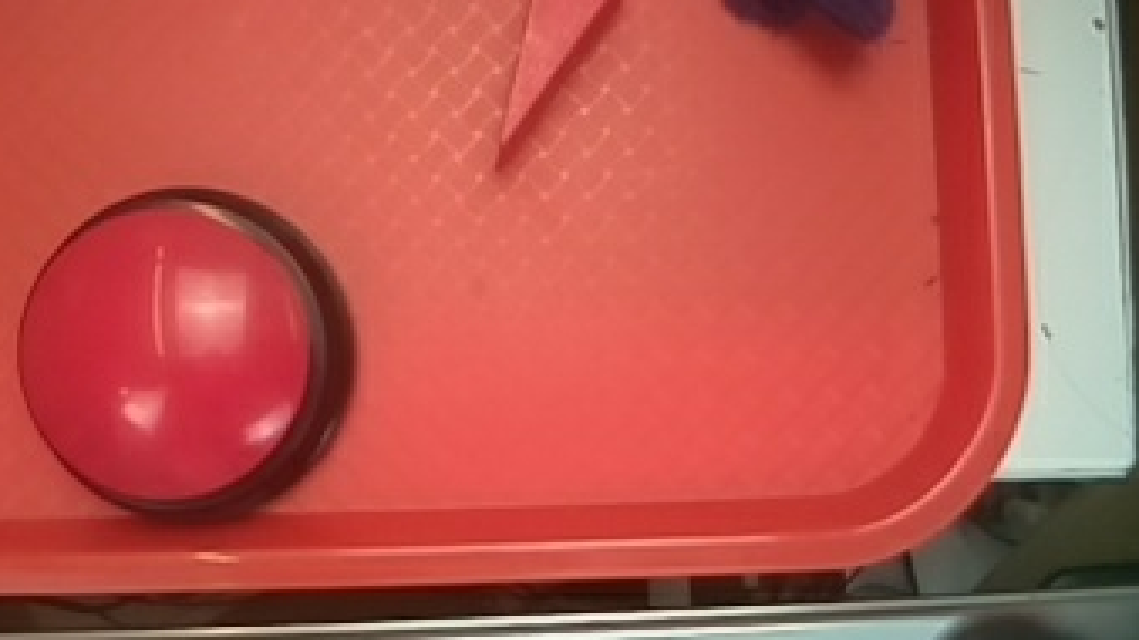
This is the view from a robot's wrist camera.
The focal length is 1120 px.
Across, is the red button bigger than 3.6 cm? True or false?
true
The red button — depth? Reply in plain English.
About 26.2 cm.
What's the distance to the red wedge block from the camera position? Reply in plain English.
The camera is 27.7 cm from the red wedge block.
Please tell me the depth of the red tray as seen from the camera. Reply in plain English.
I'd say 30.0 cm.
